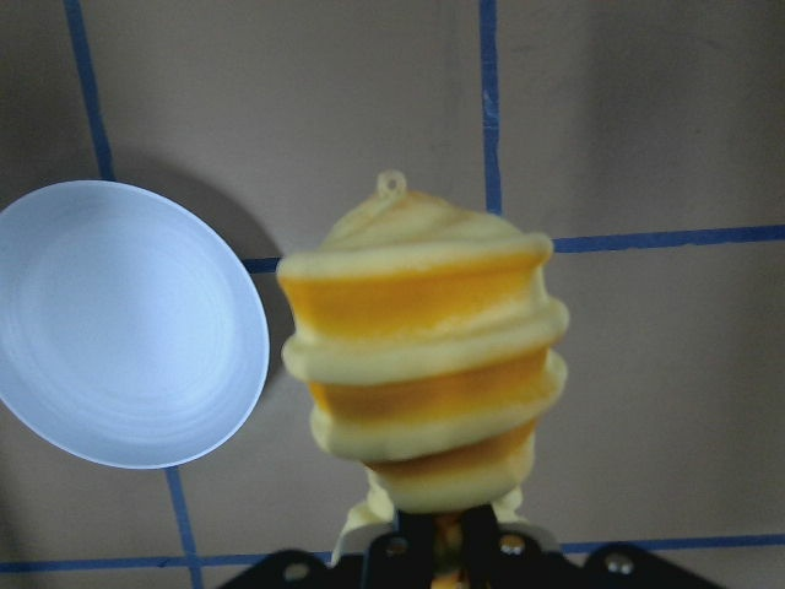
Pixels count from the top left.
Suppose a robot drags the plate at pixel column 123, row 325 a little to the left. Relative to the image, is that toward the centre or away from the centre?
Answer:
away from the centre
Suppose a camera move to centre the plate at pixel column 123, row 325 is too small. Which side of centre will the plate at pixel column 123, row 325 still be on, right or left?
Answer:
left
